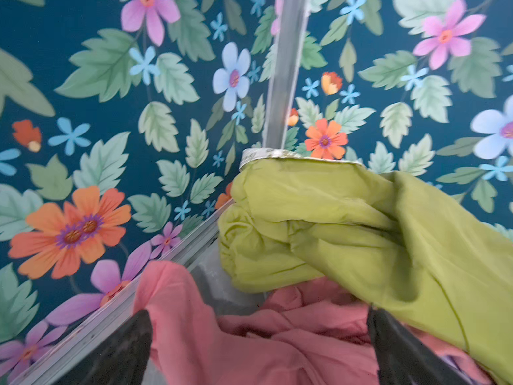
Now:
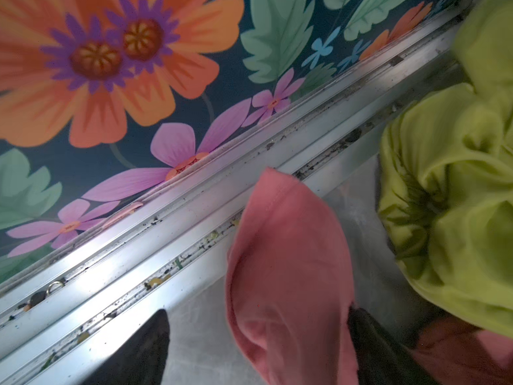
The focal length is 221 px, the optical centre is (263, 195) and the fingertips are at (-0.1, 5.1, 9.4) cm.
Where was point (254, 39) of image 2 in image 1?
[139, 215]
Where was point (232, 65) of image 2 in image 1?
[131, 227]
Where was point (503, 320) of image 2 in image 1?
[265, 279]
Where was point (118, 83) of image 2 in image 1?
[79, 243]
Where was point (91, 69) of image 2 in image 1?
[69, 239]
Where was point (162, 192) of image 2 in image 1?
[97, 315]
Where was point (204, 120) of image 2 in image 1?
[123, 256]
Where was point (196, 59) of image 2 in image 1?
[113, 228]
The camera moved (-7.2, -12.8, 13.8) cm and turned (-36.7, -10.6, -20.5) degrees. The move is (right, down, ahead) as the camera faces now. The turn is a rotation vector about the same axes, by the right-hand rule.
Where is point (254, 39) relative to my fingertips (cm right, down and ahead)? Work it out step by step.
Same point in image 1: (139, 215)
Lens distortion: small
With the camera's turn undone = (139, 215) rotated by (36.7, 10.6, 20.5) degrees = (196, 19)
Parallax in x = 196 - 254 = -58 px
Pixels from centre = 196 - 263 = -67 px
Depth = (focal length * move right - pixels from centre * move ahead) / parallax = (221 * (-7.2) - (-67) * 13.8) / (-58) = (-1591.2 - (-924.6)) / (-58) = -666.6 / (-58) = 11.5 cm
Right of the camera ~ -0.5 cm
Down from the camera ~ -7.6 cm
From the fingertips = (right, down, depth) - fingertips = (-0.5, -7.6, 11.5) - (-0.1, 5.1, 9.4) = (-0.4, -12.7, 2.1) cm
If I closed now, would that point be between the fingertips? no
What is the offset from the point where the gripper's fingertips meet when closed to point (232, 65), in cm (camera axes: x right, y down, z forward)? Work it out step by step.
Same point in image 1: (131, 227)
Lens distortion: small
With the camera's turn undone = (131, 227) rotated by (36.7, 10.6, 20.5) degrees = (187, 33)
Parallax in x = 187 - 232 = -45 px
Pixels from centre = 187 - 263 = -76 px
Depth = (focal length * move right - pixels from centre * move ahead) / parallax = (221 * (-7.2) - (-76) * 13.8) / (-45) = (-1591.2 - (-1048.8)) / (-45) = -542.4 / (-45) = 12.1 cm
Right of the camera ~ -1.7 cm
Down from the camera ~ -6.7 cm
From the fingertips = (right, down, depth) - fingertips = (-1.7, -6.7, 12.1) - (-0.1, 5.1, 9.4) = (-1.6, -11.8, 2.7) cm
If I closed now, would that point be between the fingertips? no
